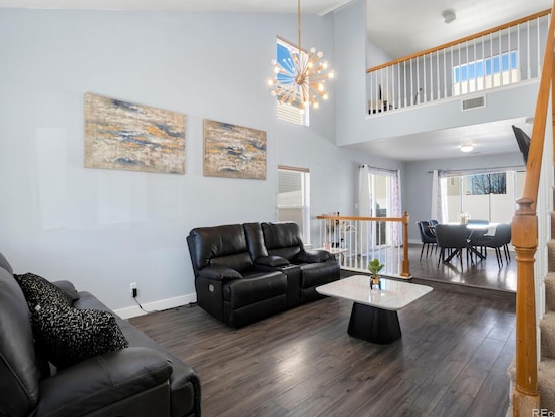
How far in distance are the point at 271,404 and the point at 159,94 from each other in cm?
347

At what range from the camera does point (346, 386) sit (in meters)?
2.13

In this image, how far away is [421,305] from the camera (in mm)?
3773

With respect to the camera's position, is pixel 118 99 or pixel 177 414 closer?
pixel 177 414

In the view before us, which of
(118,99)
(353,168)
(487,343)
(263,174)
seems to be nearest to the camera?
(487,343)

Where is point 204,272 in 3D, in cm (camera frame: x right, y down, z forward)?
(-83, 73, 345)

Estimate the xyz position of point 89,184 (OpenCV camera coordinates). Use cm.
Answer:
(-198, -25, 320)

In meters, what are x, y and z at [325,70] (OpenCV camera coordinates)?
(0.97, -2.77, 6.14)

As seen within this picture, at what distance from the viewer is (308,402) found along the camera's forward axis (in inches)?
77.3

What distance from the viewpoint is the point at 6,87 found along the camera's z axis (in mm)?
2760

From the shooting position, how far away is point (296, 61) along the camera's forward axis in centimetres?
342

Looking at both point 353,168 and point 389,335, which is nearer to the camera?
point 389,335

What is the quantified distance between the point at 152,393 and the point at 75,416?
27 cm

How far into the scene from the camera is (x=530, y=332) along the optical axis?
1322 millimetres

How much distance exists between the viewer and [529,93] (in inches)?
169

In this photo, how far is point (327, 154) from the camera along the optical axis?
20.5ft

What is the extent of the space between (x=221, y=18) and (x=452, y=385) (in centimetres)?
492

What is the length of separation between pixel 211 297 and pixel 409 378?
2061 millimetres

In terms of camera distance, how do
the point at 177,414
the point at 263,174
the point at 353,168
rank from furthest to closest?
1. the point at 353,168
2. the point at 263,174
3. the point at 177,414

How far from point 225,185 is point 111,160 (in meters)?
1.52

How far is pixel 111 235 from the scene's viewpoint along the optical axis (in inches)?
132

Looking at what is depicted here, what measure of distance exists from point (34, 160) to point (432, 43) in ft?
28.2

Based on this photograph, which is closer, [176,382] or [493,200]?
[176,382]
